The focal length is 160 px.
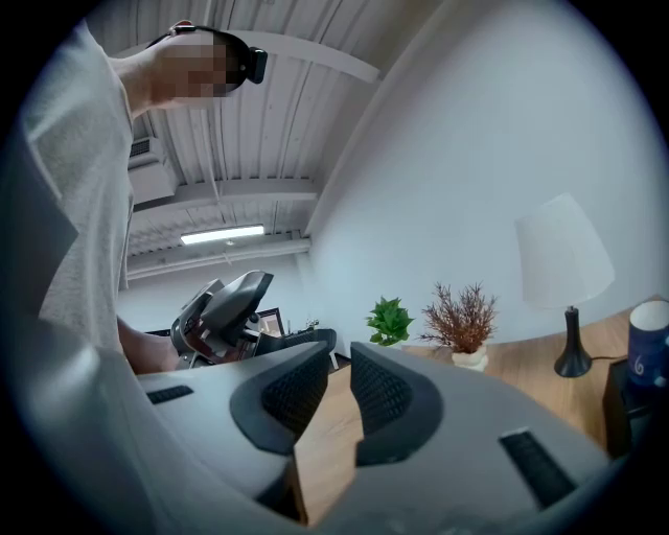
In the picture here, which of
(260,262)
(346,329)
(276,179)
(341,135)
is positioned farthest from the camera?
(260,262)

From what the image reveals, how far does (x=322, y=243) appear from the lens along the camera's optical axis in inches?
111.23

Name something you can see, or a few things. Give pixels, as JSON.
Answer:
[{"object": "blue mug", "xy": [648, 358]}]

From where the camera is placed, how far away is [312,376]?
0.08 metres

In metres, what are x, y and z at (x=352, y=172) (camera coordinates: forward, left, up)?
(1.690, -0.198, 1.087)

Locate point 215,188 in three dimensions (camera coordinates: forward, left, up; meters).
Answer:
(1.534, 1.467, 0.937)

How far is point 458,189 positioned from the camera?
77.8 centimetres

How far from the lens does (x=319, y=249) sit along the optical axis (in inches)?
118.72

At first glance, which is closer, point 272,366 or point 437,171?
point 272,366

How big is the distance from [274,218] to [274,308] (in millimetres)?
2099

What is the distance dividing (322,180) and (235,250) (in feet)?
7.24

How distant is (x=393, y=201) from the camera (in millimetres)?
1278

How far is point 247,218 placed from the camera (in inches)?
109.16

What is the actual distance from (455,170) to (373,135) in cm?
93.2

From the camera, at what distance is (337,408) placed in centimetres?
40.6

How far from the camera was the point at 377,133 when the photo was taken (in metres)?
1.21

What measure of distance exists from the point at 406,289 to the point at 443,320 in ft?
3.35

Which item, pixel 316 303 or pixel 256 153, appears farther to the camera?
pixel 316 303
